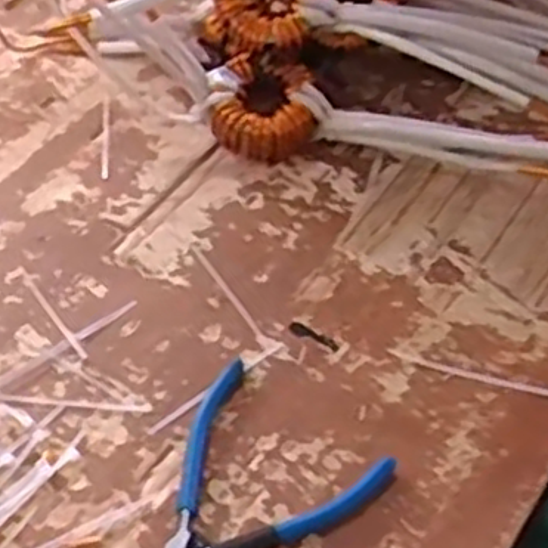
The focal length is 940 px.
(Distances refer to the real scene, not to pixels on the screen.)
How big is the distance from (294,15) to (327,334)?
0.220m

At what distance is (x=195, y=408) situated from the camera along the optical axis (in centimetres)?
53.7

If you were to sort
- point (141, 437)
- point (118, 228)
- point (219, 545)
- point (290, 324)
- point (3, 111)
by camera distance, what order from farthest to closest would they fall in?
1. point (3, 111)
2. point (118, 228)
3. point (290, 324)
4. point (141, 437)
5. point (219, 545)

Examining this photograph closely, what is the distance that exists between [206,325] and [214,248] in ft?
0.216

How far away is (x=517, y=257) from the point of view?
61.5cm

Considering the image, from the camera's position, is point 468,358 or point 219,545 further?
point 468,358

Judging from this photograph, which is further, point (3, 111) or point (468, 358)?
point (3, 111)

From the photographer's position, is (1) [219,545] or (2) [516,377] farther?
(2) [516,377]

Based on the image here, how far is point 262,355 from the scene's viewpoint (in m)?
0.568

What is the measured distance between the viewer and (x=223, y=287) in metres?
0.600

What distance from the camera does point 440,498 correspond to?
0.502 meters

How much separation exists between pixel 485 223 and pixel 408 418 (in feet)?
0.542

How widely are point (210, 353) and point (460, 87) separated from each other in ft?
0.902

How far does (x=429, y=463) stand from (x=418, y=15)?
31.5 centimetres

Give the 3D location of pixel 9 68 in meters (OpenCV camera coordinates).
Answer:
(-0.219, -0.170, 0.762)

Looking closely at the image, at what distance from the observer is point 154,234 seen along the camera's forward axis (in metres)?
0.635

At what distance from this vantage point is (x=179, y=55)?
2.204 feet

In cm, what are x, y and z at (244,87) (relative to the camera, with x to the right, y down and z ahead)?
(-2.1, -13.1, 66.3)

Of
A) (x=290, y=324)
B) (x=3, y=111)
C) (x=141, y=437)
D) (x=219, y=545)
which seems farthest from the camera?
(x=3, y=111)

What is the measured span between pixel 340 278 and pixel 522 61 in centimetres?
19.7

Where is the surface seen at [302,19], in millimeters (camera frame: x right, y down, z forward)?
(18, -170, 639)

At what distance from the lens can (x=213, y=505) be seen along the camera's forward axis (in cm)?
49.9

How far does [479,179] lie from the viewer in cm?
65.8
